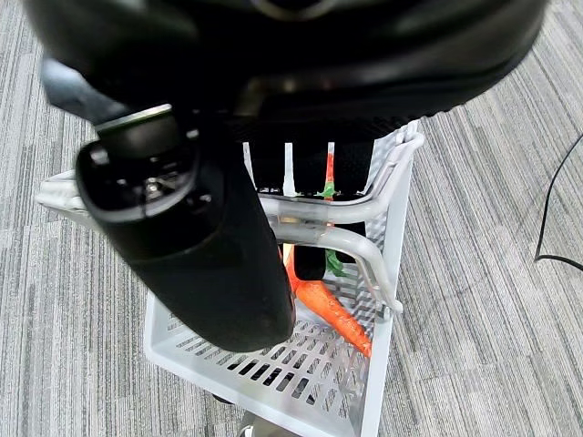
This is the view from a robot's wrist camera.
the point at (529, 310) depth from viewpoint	602 mm
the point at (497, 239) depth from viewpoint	653 mm
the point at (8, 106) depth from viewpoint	826 mm
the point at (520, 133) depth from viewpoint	749 mm
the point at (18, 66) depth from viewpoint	873 mm
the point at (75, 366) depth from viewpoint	599 mm
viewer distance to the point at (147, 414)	566 mm
